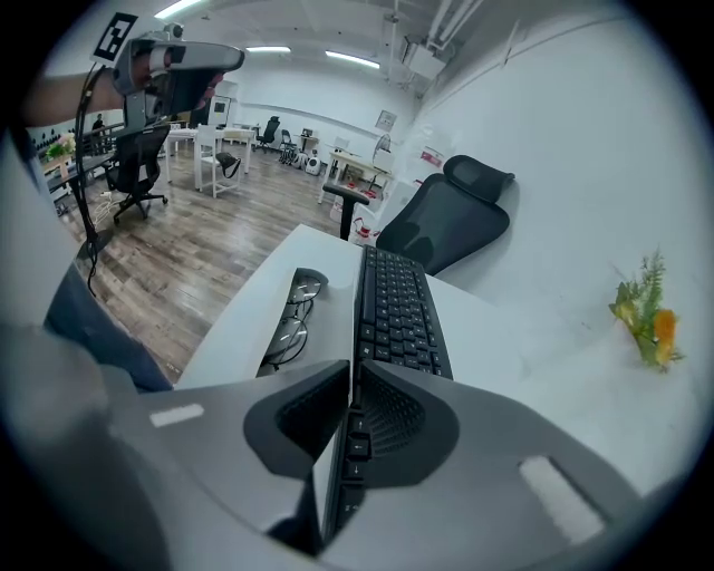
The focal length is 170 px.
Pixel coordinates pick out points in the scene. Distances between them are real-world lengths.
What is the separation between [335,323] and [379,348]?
2.45 inches

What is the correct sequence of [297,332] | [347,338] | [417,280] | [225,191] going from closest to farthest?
[297,332], [347,338], [417,280], [225,191]

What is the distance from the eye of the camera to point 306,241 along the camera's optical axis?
1.008 feet

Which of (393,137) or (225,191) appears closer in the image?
(225,191)

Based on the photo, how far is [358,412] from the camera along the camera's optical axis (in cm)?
13.0

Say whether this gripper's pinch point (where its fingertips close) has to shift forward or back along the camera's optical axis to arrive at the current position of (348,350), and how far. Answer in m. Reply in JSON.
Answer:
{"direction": "forward", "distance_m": 0.079}

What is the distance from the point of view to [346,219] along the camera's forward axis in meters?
0.879

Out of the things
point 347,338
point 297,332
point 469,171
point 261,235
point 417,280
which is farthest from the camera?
point 261,235

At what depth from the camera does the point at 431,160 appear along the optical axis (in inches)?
41.36

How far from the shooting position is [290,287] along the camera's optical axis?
0.213 metres

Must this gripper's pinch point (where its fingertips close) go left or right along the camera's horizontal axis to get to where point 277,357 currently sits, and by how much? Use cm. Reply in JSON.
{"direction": "left", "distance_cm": 7.2}

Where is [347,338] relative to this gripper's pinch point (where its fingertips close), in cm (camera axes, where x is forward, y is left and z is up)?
(9.0, 0.5, -1.7)

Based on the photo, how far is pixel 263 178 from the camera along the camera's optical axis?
2.377 m

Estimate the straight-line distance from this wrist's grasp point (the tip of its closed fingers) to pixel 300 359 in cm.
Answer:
7.6

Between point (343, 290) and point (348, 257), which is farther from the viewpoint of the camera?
point (348, 257)

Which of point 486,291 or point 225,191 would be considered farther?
point 225,191

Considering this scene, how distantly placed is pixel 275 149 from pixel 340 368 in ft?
19.487

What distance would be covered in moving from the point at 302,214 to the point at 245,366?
2.062m

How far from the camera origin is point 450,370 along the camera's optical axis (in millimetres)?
185

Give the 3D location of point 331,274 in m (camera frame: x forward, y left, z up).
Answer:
(0.267, 0.041, 0.008)

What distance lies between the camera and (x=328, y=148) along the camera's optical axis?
13.502 ft

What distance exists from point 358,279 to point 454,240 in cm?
51.2

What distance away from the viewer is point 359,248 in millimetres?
359

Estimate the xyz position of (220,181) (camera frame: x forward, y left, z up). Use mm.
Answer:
(1760, 1913, 1385)

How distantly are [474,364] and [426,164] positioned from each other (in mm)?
1367

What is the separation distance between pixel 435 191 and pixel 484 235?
38.9cm

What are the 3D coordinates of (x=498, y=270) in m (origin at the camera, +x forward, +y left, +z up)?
(0.469, -0.474, 0.033)
